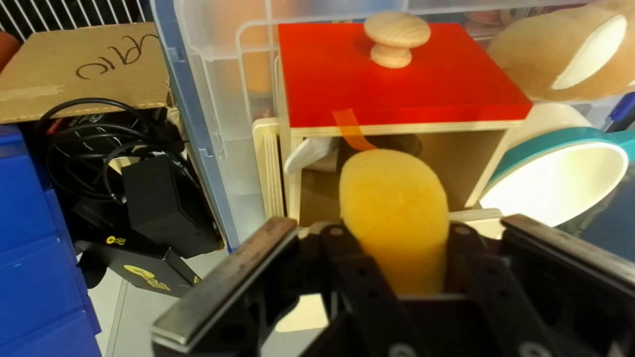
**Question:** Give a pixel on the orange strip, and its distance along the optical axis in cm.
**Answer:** column 353, row 130, 16.6 cm

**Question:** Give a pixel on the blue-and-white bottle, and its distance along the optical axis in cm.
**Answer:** I can't answer that: there isn't a blue-and-white bottle in the photo.

